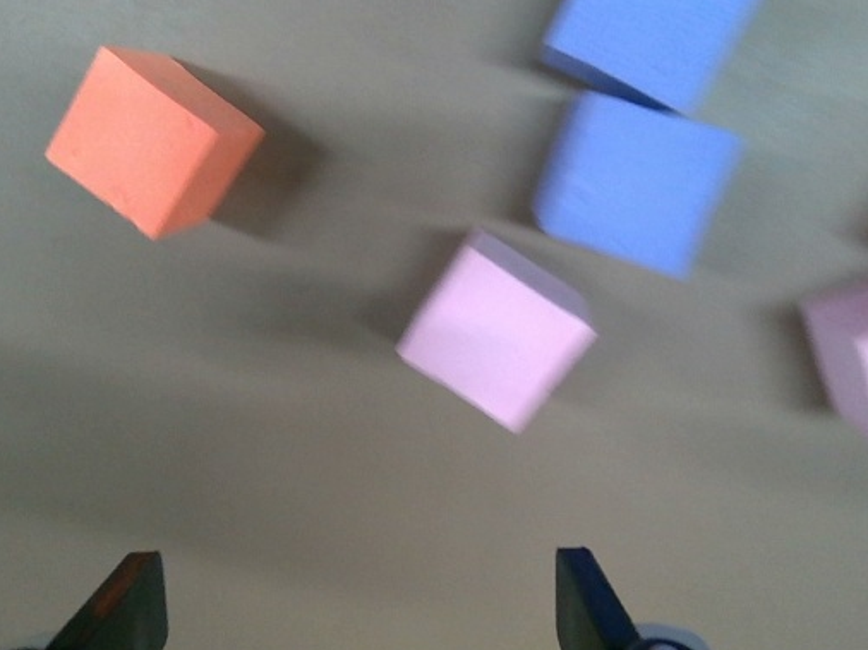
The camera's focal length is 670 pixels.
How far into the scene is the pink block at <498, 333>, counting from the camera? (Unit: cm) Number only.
29

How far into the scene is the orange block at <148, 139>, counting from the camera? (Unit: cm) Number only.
29

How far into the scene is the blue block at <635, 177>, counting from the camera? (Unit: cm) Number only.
26

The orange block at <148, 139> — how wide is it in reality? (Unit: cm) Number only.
8

